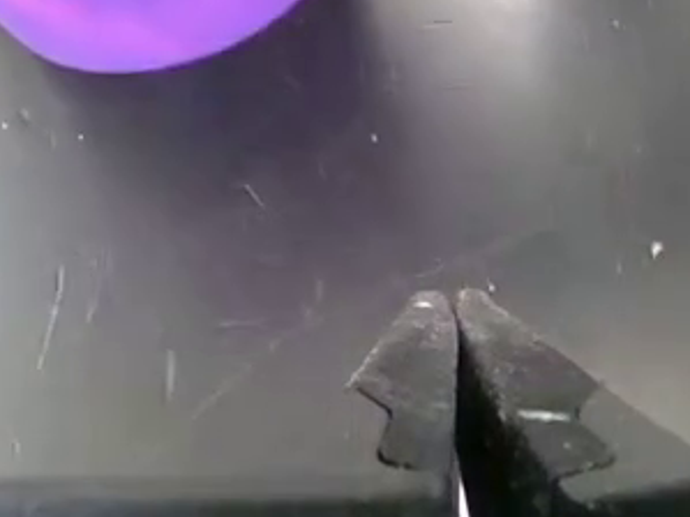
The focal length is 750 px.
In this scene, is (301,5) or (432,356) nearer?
(432,356)

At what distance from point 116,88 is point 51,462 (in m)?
0.101

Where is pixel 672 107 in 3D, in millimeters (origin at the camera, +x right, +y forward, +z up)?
(78, 174, 36)

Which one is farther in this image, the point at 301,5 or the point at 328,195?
the point at 301,5

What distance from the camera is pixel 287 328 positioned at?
165 mm

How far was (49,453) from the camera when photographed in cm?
16.2

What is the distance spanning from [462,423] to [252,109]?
12.7cm

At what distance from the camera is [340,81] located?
0.195 meters

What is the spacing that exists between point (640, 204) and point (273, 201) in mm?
85

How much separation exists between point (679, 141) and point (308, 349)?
0.320 feet

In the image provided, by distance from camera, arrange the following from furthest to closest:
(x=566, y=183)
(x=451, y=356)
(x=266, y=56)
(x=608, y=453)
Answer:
1. (x=266, y=56)
2. (x=566, y=183)
3. (x=451, y=356)
4. (x=608, y=453)

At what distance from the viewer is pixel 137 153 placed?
19.5 centimetres

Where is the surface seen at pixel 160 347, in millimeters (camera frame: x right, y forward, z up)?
(-41, 169, -19)

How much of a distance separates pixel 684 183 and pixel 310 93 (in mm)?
94

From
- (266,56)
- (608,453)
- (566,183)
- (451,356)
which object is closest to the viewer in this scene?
(608,453)

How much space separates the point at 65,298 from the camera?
0.586ft

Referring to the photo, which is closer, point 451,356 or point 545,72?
point 451,356

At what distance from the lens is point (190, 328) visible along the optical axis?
169mm

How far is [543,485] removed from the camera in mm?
65

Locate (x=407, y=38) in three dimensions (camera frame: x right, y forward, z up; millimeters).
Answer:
(17, 198, 60)

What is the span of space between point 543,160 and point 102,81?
12.3 cm

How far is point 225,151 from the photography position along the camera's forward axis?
0.625 feet

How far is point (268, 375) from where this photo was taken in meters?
0.161
